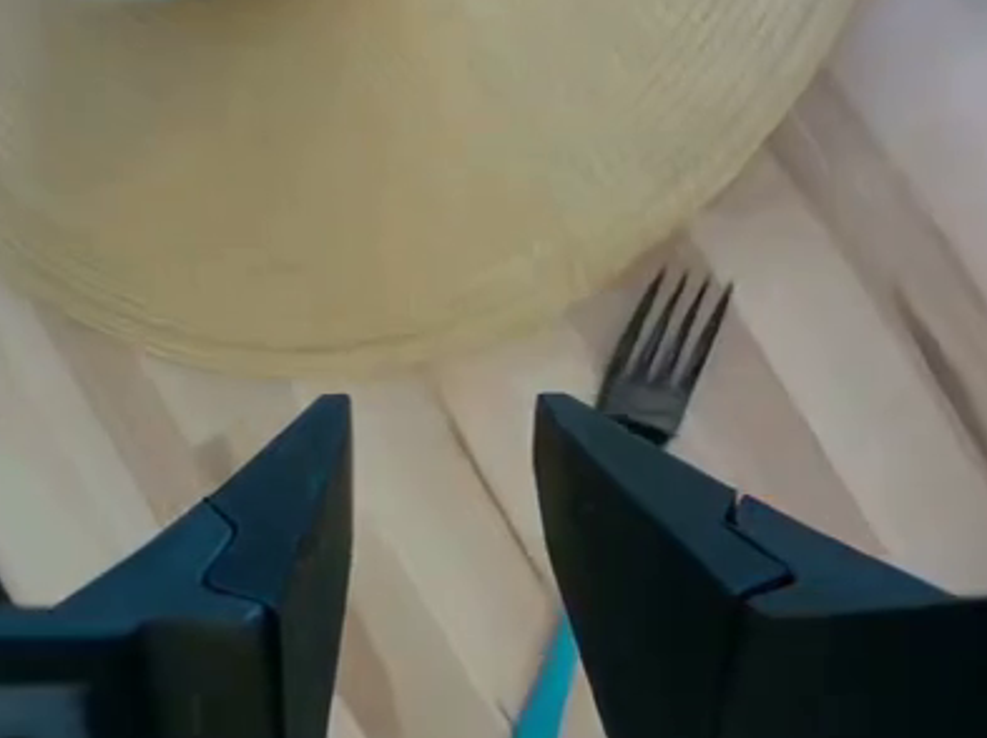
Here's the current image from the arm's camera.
the fork seen at <656, 357> offset from gripper (L/R) (centimeters) = 7.3 right
jaw tips to the fork seen at <656, 357> forward along the tool axis (centimeters) = 13.3
